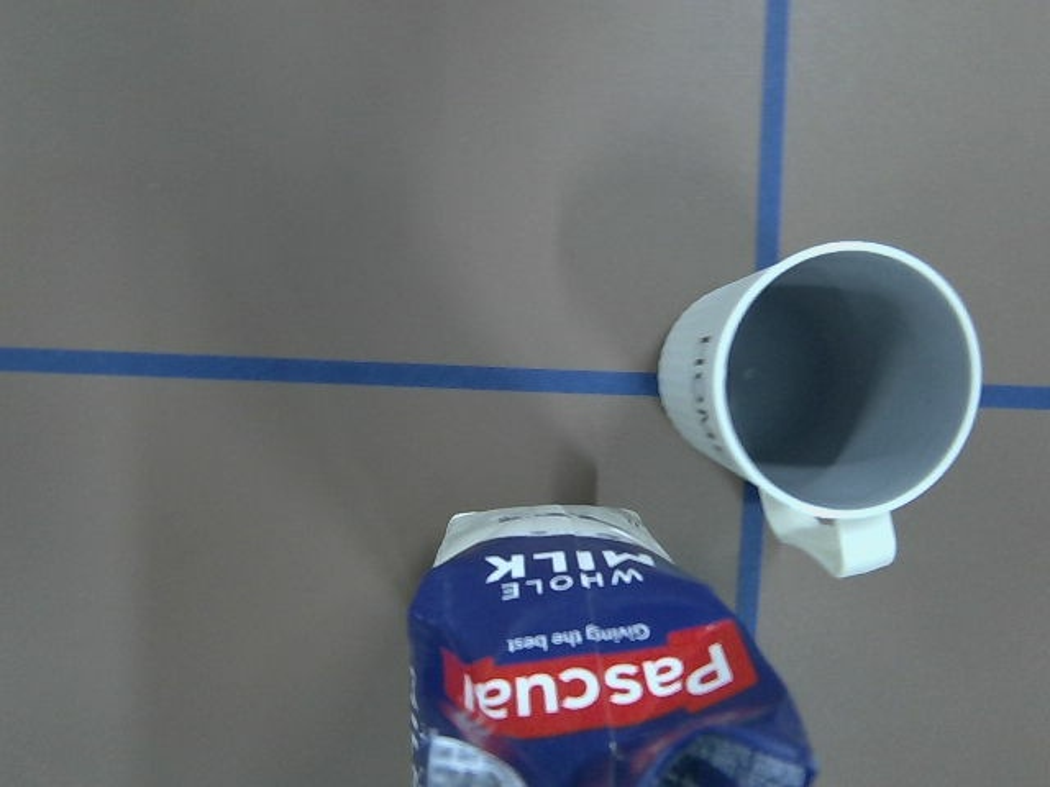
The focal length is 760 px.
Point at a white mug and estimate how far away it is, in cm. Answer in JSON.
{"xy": [822, 376], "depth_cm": 31.5}
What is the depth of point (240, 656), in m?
0.326
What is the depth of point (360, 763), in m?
0.329
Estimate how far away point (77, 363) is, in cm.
31.9
